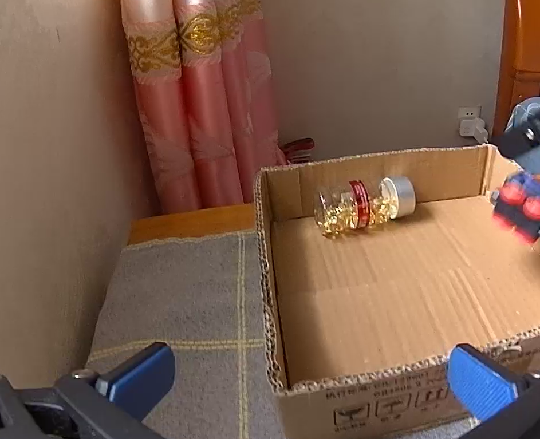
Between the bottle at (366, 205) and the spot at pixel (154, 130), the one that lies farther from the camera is the spot at pixel (154, 130).
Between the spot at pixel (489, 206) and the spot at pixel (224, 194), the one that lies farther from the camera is the spot at pixel (224, 194).
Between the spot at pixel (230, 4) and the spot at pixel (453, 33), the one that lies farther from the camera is the spot at pixel (453, 33).
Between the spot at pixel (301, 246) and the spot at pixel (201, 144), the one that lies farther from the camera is the spot at pixel (201, 144).
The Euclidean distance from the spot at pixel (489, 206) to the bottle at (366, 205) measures 6.0 inches.
